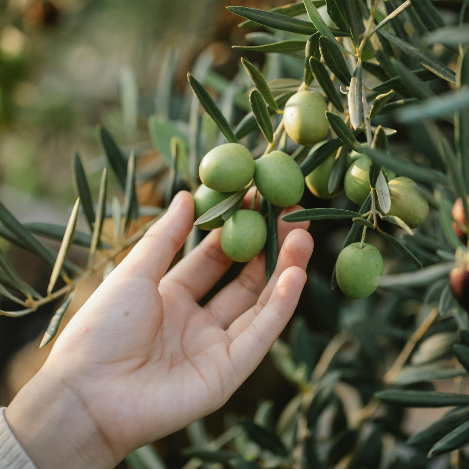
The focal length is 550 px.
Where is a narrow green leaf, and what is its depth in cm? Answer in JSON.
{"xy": [99, 216], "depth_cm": 27.7}
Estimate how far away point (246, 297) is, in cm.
33.1
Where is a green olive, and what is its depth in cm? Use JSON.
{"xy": [227, 168], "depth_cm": 23.4}
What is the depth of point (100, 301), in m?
0.277
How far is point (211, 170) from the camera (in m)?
0.236
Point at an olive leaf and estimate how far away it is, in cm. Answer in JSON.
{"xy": [64, 247], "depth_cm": 26.5}
